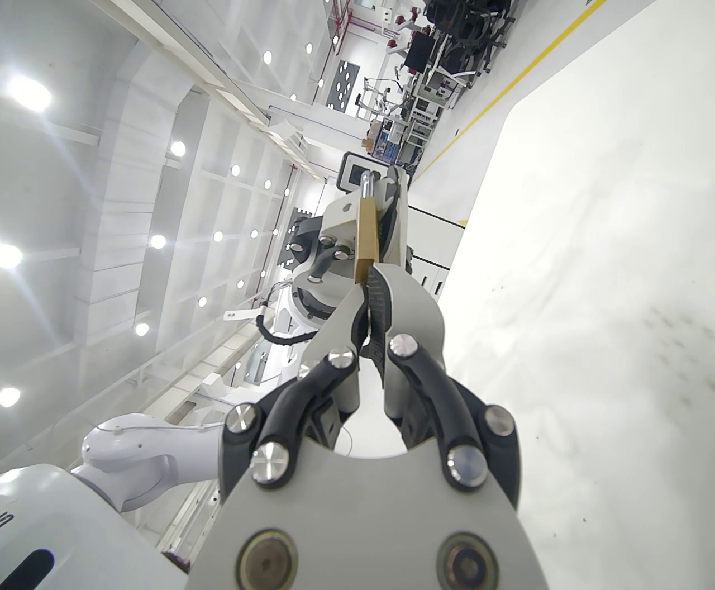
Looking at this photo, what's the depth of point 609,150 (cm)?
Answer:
Approx. 25.4 cm
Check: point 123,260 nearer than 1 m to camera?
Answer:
No
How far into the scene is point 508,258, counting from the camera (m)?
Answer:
Approx. 0.382 m
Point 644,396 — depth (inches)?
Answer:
Approx. 6.3 in
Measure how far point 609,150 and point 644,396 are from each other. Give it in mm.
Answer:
Approx. 235 mm
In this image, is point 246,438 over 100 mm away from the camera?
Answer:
No
